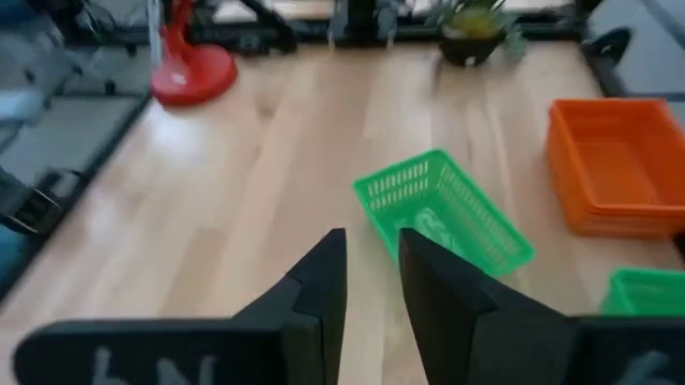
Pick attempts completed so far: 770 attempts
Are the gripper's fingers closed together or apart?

Apart, partly open

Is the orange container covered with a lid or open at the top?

Open at the top

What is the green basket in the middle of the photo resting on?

The green basket is resting on a light wooden tabletop.

Which is at less depth: the loose green basket at pixel [444, 214] or point [358, 149]?

The loose green basket at pixel [444, 214].

Can you tell if point [152, 198] is closer to the camera than point [150, 95]?

Yes.

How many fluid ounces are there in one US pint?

There are 16 US fluid ounces in one US pint.

is point [377, 257] behind point [596, 52] depth-wise

No.

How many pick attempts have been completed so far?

770 attempts

